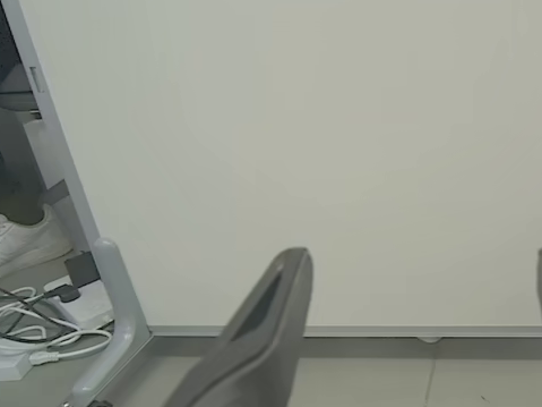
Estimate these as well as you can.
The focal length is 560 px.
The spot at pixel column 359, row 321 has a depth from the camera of 34.2 in.
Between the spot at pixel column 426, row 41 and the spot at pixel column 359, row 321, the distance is 17.3 in.
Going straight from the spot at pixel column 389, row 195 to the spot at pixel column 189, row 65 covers 12.4 in.
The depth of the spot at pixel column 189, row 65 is 30.8 in.
